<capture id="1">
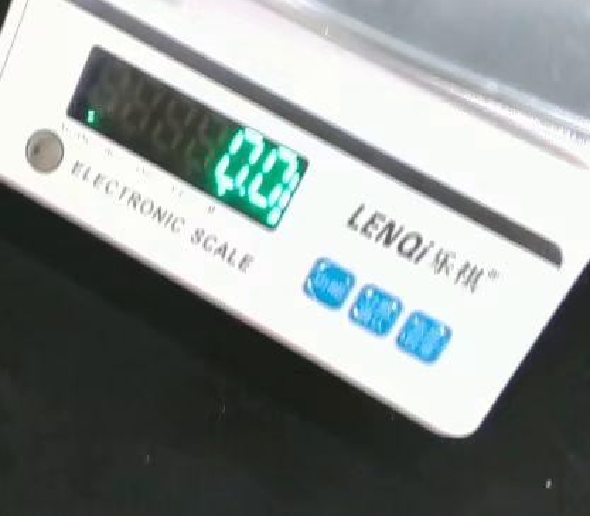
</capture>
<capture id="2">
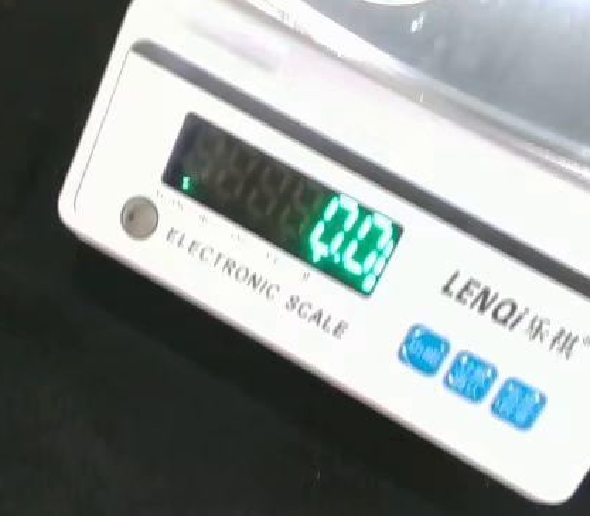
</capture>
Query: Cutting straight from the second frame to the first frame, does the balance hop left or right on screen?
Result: Left
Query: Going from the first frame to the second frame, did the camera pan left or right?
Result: Left
